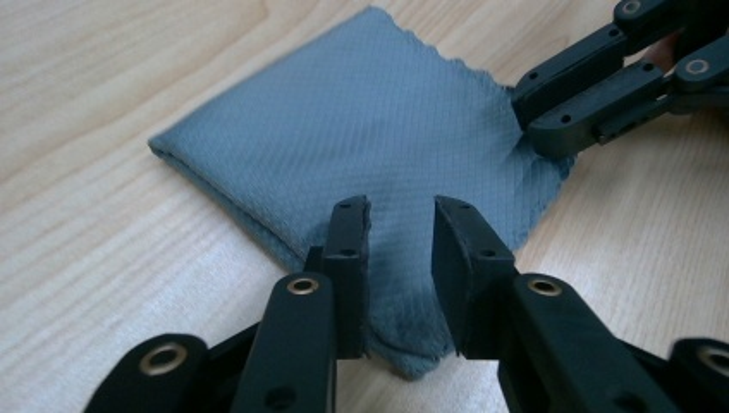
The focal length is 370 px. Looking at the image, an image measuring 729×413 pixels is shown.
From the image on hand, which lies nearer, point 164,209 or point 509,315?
point 509,315

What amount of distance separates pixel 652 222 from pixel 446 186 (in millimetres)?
91

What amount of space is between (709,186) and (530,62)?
0.10 meters

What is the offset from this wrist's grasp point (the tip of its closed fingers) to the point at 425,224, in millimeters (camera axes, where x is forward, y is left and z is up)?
(6, -10, 2)

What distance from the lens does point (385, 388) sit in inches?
4.24

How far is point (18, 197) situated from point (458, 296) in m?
0.14

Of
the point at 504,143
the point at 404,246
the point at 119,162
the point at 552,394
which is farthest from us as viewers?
the point at 504,143

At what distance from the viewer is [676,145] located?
0.577 feet

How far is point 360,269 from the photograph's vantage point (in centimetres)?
7.4

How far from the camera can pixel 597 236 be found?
14.4cm

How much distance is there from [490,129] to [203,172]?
0.11 m

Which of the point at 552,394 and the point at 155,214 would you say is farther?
the point at 155,214

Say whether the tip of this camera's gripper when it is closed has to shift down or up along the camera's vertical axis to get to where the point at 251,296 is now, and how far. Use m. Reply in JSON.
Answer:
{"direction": "down", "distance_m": 0.020}

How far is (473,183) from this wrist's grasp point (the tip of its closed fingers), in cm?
4.2

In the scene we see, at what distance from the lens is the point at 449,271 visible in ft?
0.27

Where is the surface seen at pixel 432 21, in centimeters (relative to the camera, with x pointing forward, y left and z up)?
(19.8, -3.6, 9.9)

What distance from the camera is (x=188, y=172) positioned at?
5.02 inches

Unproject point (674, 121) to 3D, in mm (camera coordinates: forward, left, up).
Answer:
(184, -154, 43)

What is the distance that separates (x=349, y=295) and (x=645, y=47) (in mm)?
146

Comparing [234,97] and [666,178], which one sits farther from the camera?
[666,178]

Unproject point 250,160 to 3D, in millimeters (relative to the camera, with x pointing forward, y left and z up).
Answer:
(118, 36, 15)

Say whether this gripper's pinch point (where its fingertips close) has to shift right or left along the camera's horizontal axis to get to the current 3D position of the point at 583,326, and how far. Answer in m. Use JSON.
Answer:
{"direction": "right", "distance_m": 0.024}

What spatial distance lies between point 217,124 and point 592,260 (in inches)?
5.62

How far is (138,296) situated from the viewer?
11.1 centimetres

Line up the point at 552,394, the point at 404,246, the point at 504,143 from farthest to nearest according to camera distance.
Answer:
1. the point at 504,143
2. the point at 404,246
3. the point at 552,394

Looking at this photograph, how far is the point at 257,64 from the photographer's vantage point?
165mm

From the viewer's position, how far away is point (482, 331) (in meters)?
0.07
